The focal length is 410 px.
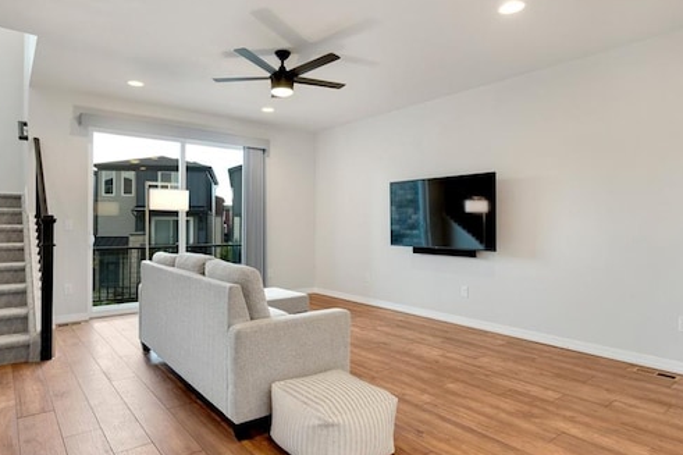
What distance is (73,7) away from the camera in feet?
8.97

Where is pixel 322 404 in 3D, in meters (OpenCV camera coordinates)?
(-0.10, 0.84, 1.95)

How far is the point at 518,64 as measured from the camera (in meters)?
4.05

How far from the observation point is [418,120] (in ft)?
17.6

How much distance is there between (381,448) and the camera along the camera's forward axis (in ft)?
6.69

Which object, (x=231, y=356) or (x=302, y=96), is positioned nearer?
(x=231, y=356)

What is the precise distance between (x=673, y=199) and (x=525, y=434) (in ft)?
7.97

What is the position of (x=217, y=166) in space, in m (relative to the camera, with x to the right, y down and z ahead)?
(-1.88, -0.92, 5.98)

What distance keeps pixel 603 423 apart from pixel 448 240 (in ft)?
8.08

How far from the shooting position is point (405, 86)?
4.65m

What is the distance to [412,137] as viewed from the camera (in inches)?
213

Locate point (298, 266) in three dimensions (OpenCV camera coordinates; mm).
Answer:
(-731, 640, 6693)

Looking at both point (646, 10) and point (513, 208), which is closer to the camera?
point (646, 10)

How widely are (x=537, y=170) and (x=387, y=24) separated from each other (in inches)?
87.7

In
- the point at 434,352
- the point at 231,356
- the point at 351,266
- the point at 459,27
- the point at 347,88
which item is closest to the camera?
the point at 231,356

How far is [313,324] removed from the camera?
2.44 metres

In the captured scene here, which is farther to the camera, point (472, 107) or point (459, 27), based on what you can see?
point (472, 107)

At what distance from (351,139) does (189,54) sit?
3.10 meters

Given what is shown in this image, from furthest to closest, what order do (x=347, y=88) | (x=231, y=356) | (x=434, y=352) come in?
(x=347, y=88)
(x=434, y=352)
(x=231, y=356)

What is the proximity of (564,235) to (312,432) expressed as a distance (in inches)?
129

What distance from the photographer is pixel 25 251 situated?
3955 mm

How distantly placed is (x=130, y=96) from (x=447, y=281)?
14.7ft

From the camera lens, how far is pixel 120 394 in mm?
2693
